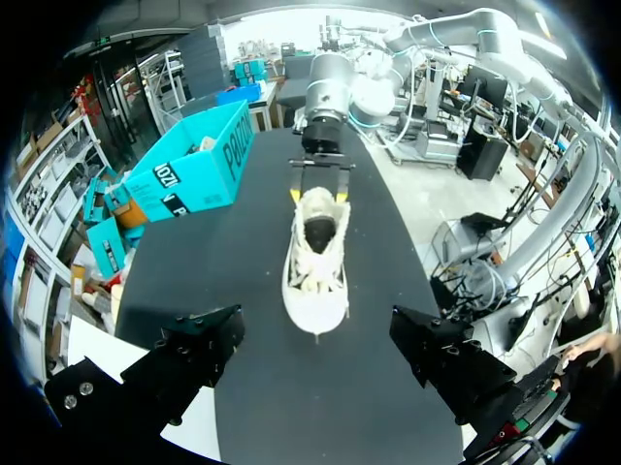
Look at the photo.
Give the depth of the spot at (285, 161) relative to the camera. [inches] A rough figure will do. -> 22 in
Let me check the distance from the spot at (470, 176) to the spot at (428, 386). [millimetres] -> 2377 mm
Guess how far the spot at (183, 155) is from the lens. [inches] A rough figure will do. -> 23 in
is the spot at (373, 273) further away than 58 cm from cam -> No
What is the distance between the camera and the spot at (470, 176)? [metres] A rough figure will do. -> 1.69 m
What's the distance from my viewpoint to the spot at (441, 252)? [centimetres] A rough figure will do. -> 101 cm
